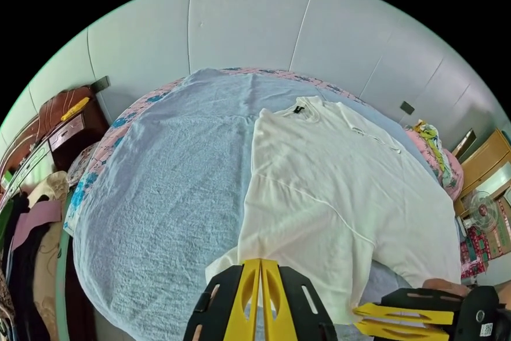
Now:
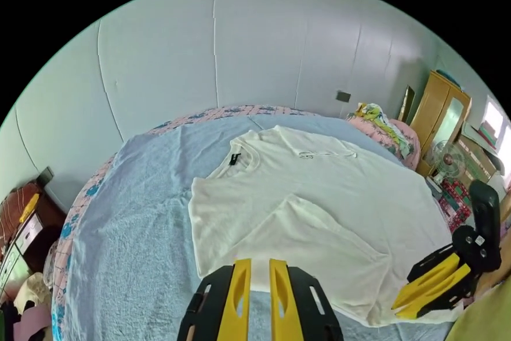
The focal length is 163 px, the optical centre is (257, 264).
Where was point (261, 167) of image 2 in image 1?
[319, 123]
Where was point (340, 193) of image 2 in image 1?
[377, 167]
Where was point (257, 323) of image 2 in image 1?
[290, 214]
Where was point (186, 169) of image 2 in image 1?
[254, 103]
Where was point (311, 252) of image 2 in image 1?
[344, 188]
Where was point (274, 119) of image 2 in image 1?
[338, 97]
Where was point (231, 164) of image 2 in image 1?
[294, 111]
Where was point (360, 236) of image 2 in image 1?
[385, 199]
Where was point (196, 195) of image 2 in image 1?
[263, 117]
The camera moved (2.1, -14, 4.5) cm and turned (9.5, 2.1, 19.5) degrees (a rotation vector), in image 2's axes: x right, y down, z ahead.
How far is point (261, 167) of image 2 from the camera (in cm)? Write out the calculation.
Same point in image 1: (319, 123)
Lens distortion: too large to triangulate
Depth by eye: about 40.1 cm
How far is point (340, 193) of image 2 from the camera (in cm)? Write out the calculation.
Same point in image 1: (377, 167)
Lens distortion: too large to triangulate
Depth by eye: about 36.9 cm
